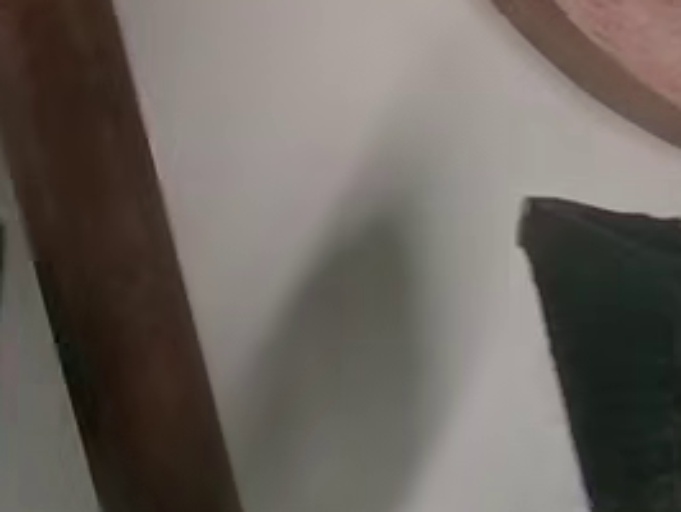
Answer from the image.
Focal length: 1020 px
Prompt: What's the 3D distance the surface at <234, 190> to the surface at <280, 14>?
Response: Straight-line distance, the surface at <234, 190> to the surface at <280, 14>: 0.9 inches.

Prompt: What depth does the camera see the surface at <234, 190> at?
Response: The surface at <234, 190> is at a depth of 5.0 inches.

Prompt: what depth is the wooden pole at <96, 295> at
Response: In this image, the depth of the wooden pole at <96, 295> is roughly 3.2 inches.

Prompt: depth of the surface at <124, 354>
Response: The distance between the lens and the surface at <124, 354> is 3.3 inches.

